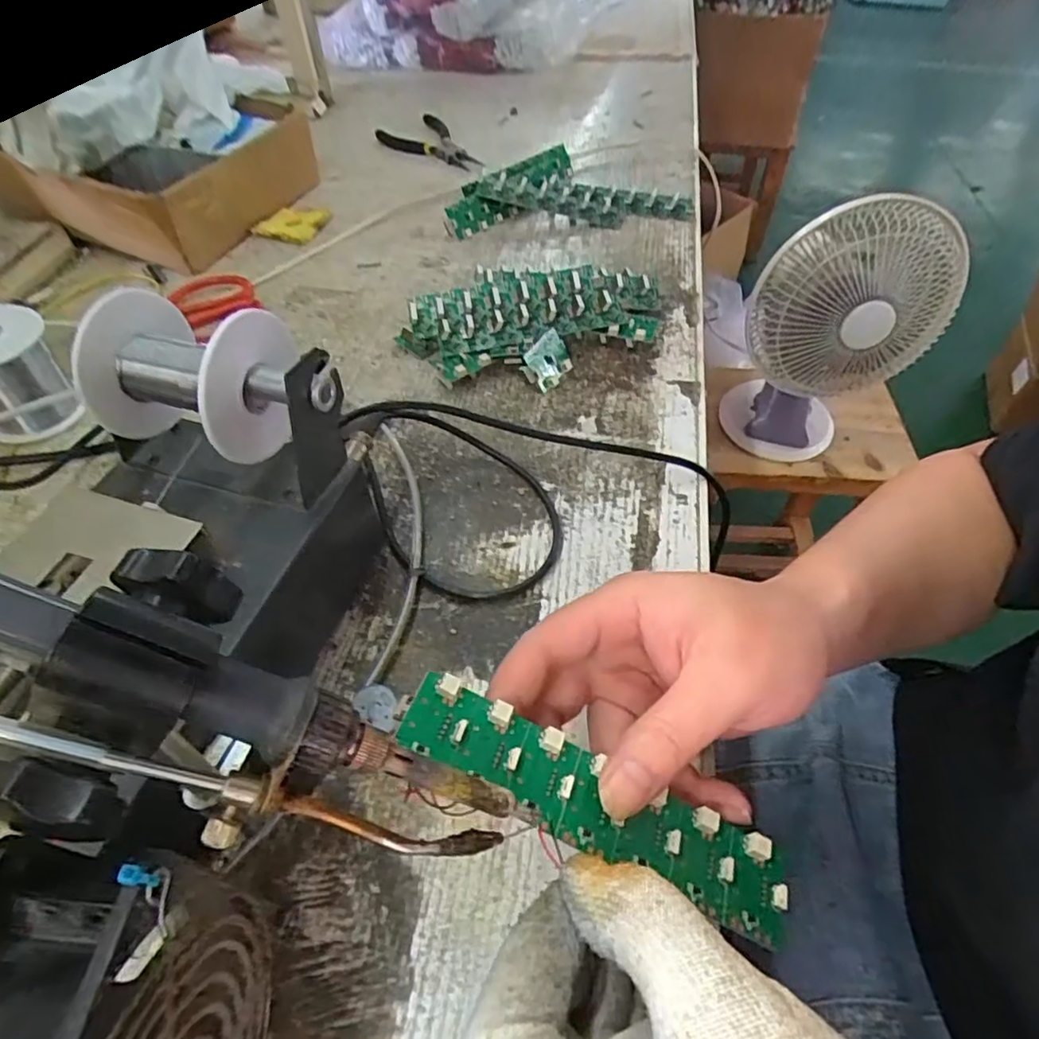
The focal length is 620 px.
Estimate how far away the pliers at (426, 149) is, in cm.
68.9
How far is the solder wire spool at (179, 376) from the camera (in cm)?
27.5
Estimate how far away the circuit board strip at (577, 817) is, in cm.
20.4
